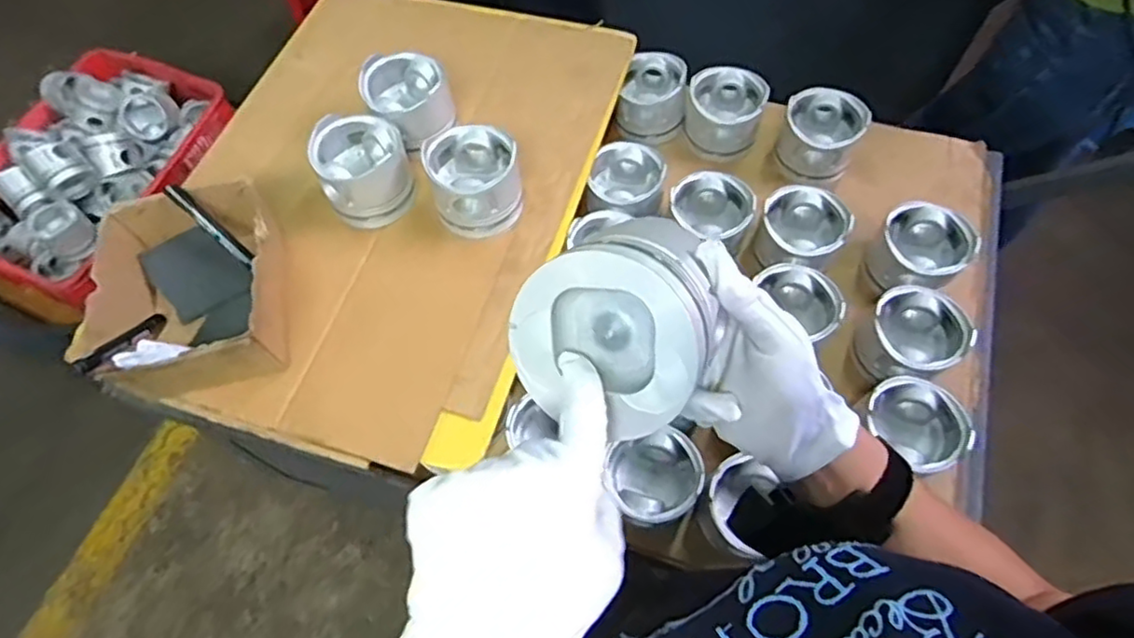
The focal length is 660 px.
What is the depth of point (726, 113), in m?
0.90
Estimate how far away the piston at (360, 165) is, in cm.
78.9
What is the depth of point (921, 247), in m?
0.78
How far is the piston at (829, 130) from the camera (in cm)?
90.2
